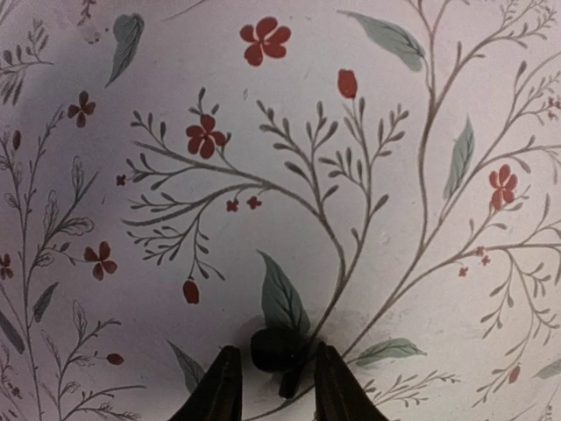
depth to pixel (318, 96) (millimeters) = 86
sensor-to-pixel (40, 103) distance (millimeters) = 88
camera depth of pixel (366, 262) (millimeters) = 90
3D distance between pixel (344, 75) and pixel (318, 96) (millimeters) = 11
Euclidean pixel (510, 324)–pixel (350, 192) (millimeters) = 92
